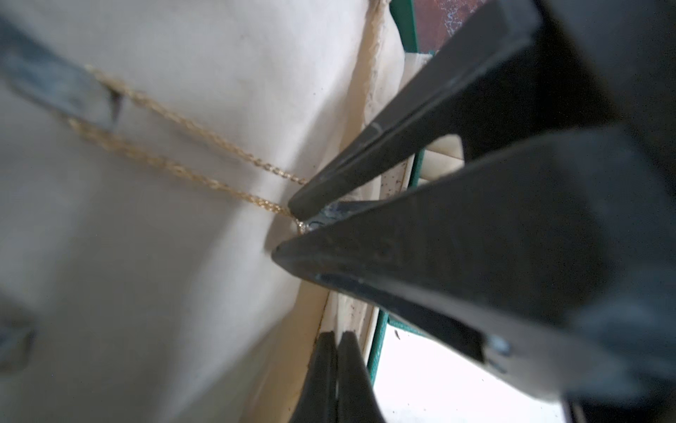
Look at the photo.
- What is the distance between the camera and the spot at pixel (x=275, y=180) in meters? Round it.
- Approximately 0.10 m.
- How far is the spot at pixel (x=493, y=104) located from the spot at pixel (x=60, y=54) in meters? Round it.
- Approximately 0.08 m.
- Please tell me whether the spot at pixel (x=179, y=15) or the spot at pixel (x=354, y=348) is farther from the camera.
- The spot at pixel (x=354, y=348).
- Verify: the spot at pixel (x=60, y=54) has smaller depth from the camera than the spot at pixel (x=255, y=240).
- Yes.
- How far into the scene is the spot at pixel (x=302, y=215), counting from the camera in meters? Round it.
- Approximately 0.10 m.
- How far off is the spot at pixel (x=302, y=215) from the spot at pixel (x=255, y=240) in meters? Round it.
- Approximately 0.02 m.
